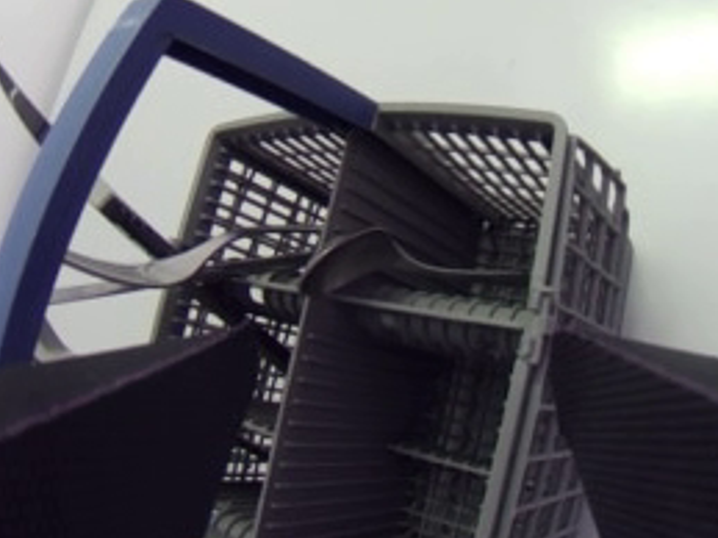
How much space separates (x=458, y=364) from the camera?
26.9 cm

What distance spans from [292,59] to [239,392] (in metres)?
0.104

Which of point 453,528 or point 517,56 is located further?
point 517,56

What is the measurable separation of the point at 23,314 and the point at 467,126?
0.448 feet

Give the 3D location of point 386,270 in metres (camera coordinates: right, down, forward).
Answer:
(0.009, 0.001, 0.214)

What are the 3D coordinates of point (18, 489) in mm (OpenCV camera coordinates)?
(-30, 20, 47)

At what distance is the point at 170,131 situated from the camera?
1.565 feet

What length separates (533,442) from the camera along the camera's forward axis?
15.6cm

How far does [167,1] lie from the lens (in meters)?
0.132

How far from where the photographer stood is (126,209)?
0.680 ft

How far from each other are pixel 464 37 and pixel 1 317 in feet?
0.967

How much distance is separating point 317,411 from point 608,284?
112mm

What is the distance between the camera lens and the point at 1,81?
0.170m

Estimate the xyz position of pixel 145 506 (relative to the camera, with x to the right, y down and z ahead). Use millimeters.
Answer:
(-27, 30, 72)

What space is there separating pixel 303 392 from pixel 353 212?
6.1 centimetres

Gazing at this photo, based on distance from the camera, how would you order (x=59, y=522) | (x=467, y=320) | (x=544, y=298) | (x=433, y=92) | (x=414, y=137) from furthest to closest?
(x=433, y=92), (x=414, y=137), (x=467, y=320), (x=544, y=298), (x=59, y=522)

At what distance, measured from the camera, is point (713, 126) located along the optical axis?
9.61 inches

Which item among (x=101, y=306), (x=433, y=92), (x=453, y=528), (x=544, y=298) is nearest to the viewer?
(x=544, y=298)

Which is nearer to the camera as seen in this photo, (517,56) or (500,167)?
(500,167)

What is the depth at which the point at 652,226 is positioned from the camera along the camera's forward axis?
253 mm

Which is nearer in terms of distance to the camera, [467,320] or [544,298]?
[544,298]

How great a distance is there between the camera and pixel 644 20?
0.273m

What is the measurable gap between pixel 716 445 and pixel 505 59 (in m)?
0.292
